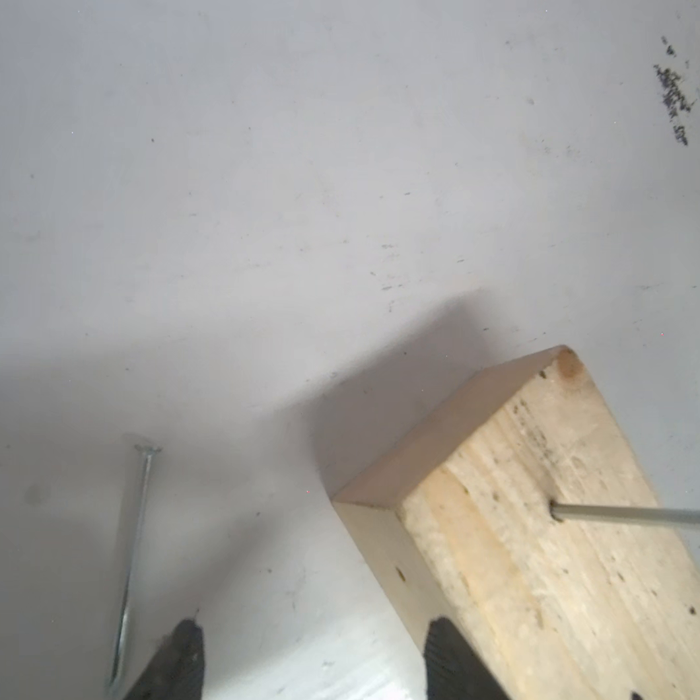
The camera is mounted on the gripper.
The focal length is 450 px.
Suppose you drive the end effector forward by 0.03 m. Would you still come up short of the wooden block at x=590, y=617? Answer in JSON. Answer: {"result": false}
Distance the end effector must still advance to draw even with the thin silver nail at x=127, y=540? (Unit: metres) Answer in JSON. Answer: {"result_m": 0.026}
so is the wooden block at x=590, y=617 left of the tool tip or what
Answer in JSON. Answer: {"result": false}
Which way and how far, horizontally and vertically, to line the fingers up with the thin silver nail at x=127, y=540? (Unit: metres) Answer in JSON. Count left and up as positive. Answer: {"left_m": 0.049, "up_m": 0.001}
